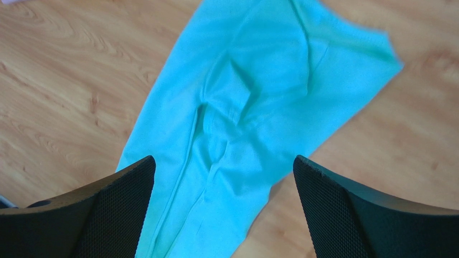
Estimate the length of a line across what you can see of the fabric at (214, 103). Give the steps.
Physical size ≈ 24.1 cm
Edges: (167, 60), (289, 171)
Apparent size = √((289 − 167)² + (171 − 60)²) = 165 px
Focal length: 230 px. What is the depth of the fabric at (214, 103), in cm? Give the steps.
Depth = focal length × physical size / apparent size = 230 × 24.1 / 165 = 33.6 cm
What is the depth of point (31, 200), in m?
0.467
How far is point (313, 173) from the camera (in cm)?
11.2
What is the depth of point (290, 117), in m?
0.313
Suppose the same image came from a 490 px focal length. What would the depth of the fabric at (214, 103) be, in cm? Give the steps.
Depth = focal length × physical size / apparent size = 490 × 24.1 / 165 = 71.6 cm
